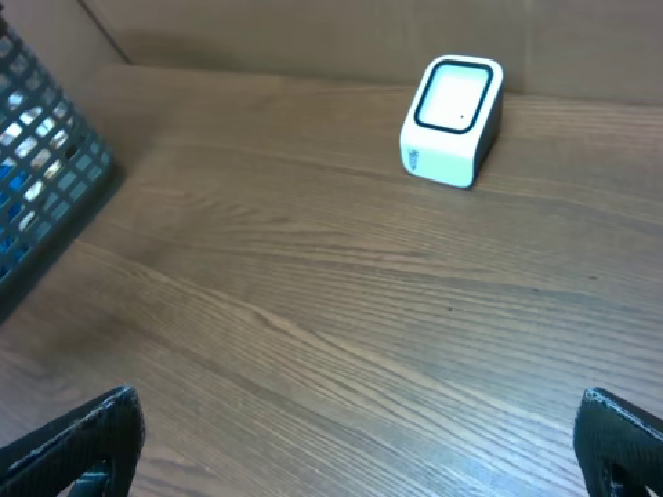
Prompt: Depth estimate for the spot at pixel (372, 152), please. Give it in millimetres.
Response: Approx. 587 mm

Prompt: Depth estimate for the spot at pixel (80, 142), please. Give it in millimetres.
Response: Approx. 641 mm

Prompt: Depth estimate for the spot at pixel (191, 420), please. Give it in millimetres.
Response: Approx. 466 mm

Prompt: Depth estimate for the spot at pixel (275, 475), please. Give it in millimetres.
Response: Approx. 409 mm

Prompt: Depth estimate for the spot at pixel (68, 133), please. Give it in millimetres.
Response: Approx. 621 mm

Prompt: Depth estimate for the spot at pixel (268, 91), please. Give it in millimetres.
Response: Approx. 737 mm

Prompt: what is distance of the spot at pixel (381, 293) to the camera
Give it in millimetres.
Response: Approx. 471 mm

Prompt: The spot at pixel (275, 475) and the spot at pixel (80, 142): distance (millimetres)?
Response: Approx. 518 mm

